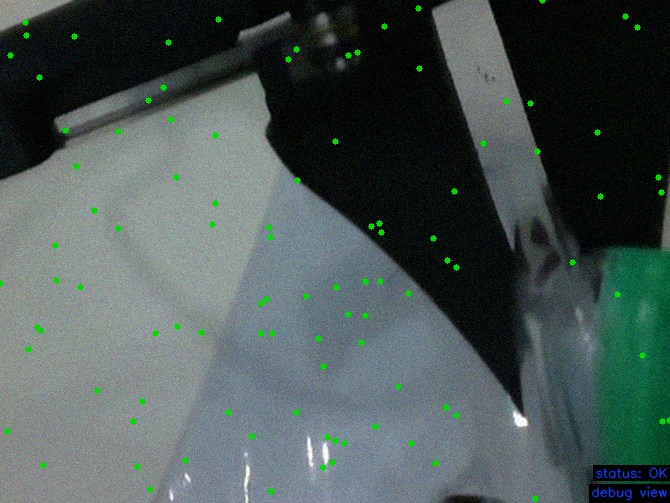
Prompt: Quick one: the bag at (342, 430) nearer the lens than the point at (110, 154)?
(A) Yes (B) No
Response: A

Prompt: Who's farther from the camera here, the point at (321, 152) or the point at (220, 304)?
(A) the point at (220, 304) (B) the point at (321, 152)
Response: A

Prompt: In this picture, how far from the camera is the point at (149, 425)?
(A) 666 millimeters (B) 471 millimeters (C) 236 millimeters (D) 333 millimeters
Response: D

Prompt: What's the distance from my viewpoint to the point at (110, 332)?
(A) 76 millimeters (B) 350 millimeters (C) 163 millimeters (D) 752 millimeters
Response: B

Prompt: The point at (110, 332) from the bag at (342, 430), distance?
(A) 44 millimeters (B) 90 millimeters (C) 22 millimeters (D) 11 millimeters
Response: B

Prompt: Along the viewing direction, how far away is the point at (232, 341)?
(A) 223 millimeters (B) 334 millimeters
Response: B

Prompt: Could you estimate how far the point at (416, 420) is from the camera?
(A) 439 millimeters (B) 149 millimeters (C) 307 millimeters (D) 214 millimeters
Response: C

